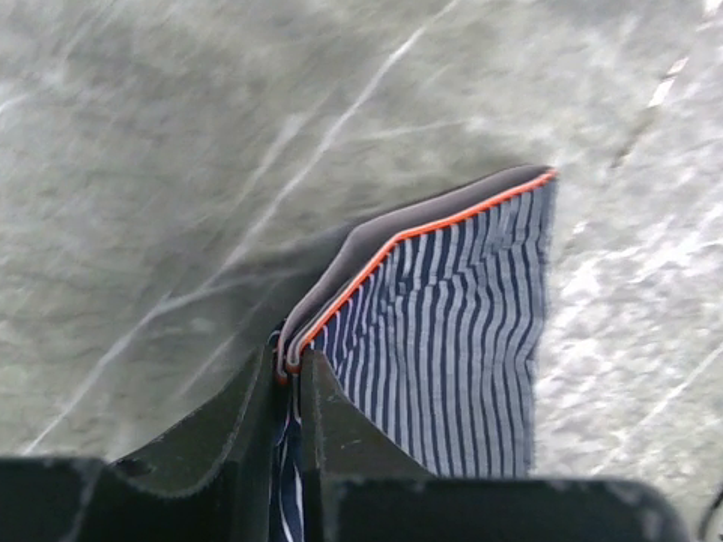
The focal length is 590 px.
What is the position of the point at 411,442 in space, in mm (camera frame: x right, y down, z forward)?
(21, 75, 259)

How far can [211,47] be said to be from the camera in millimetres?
166

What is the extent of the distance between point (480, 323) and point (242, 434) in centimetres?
18.3

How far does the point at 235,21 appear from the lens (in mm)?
167

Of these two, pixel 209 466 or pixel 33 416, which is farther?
pixel 33 416

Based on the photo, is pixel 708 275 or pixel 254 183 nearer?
pixel 254 183

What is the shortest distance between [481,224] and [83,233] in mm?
145

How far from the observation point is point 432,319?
0.243m

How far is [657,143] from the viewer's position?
0.893 feet

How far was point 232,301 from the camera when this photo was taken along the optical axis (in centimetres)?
20.1

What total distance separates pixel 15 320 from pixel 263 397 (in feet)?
0.342

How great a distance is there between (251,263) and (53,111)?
76 millimetres

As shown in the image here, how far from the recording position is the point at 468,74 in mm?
211

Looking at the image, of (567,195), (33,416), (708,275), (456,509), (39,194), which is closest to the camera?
(456,509)

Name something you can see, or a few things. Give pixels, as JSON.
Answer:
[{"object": "fabric", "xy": [289, 367]}]

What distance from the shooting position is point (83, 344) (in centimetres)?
18.1

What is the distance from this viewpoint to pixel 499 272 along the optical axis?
9.88 inches

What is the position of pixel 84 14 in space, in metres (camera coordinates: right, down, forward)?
(-0.071, -0.066, 0.148)
